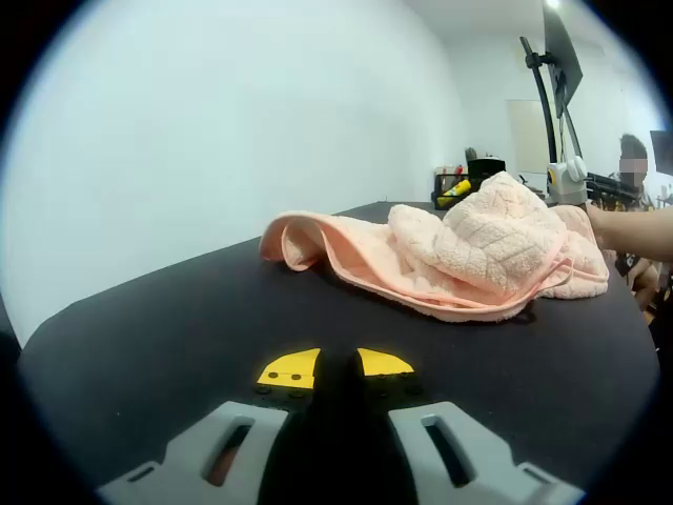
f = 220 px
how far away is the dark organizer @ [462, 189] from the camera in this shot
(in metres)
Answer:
0.541 m.
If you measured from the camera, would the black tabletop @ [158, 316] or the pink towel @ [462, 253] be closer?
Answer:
The pink towel.
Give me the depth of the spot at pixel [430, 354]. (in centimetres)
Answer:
11.0 cm.
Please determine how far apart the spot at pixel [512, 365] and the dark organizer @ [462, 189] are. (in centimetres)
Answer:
57.3 cm.
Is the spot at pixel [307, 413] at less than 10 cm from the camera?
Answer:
Yes.
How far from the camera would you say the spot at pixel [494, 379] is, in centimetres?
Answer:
7.8 cm.
